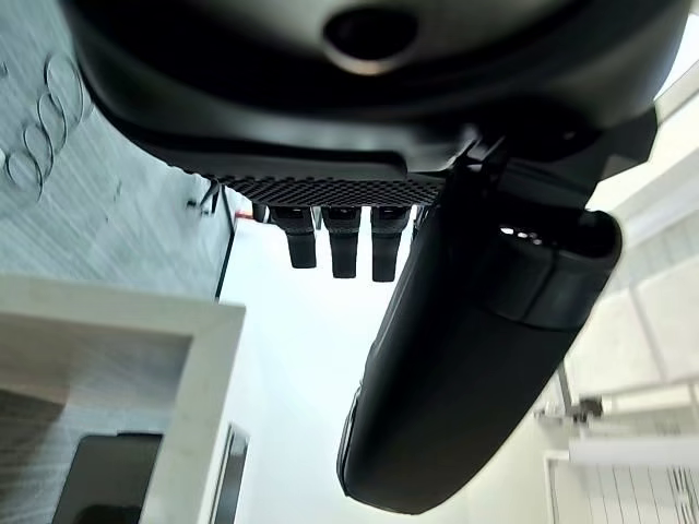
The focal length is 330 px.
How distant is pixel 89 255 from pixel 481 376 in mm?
1477

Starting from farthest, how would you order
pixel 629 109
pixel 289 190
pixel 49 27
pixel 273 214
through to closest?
pixel 49 27, pixel 273 214, pixel 289 190, pixel 629 109

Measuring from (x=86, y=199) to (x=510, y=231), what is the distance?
1.45m

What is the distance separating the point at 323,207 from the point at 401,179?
6.3cm

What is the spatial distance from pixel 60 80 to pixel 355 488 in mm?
1336

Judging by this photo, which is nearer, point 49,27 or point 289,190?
point 289,190

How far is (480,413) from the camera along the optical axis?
8.3 cm

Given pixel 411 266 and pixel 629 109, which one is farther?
pixel 411 266

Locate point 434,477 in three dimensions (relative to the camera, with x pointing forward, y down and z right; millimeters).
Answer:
(95, 58, 20)

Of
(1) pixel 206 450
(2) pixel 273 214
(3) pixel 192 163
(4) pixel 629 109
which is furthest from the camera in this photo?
(1) pixel 206 450

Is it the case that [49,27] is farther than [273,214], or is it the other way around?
[49,27]

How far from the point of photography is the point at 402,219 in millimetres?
133

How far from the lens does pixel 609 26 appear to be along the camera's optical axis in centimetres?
4.3

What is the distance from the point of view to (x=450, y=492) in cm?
10.5

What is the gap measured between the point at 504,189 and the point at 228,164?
2.32 inches

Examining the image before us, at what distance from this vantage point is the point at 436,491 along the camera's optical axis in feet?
0.33

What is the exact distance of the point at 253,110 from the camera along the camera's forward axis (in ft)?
0.19

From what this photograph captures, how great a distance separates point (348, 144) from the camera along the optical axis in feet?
0.21

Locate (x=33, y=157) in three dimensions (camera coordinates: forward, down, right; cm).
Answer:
(86.9, -31.1, -88.4)

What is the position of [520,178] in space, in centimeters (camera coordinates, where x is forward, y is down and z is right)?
(6.2, -1.8, 2.9)

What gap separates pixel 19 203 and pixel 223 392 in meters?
0.93

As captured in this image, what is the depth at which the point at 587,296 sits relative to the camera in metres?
0.06

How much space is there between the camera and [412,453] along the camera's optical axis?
0.09 m
